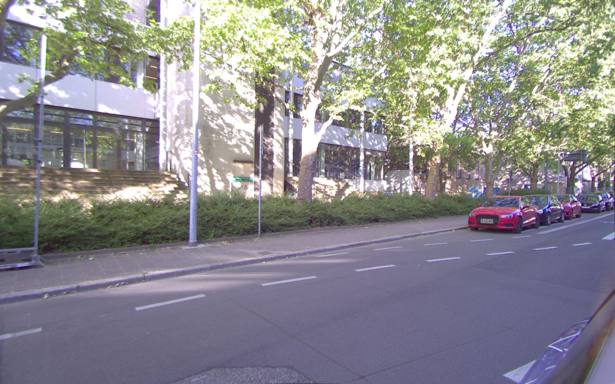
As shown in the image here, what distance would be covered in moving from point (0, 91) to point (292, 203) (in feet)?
50.2

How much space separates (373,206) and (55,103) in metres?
16.9

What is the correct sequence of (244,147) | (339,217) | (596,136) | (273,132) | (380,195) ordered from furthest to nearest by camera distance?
1. (596,136)
2. (273,132)
3. (244,147)
4. (380,195)
5. (339,217)

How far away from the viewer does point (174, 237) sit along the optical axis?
8.04 m

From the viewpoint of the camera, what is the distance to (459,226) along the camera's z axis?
1343 centimetres

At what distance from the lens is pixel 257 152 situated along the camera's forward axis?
736 inches

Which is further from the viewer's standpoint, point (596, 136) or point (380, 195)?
point (596, 136)

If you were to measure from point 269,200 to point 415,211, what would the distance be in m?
7.49

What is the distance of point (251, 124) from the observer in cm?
1842

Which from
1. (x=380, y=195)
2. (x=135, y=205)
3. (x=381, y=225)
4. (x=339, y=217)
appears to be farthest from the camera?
(x=380, y=195)

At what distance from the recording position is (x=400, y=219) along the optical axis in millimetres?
14188

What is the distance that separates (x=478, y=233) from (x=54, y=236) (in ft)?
41.8

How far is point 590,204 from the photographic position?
2479cm

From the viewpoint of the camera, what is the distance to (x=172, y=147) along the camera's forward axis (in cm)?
1687

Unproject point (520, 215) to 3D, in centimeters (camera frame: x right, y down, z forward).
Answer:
(826, 101, 1206)

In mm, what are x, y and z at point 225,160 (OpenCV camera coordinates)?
(-4237, -1473, 17418)

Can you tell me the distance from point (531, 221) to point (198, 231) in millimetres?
12794

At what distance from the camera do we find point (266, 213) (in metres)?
10.1

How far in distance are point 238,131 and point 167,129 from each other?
3865mm

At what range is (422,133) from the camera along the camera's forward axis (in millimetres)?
15094

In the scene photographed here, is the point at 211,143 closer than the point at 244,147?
Yes

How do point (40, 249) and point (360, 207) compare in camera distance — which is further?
point (360, 207)

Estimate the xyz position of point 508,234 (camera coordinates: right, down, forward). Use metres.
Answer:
(7.31, 1.59, 11.36)
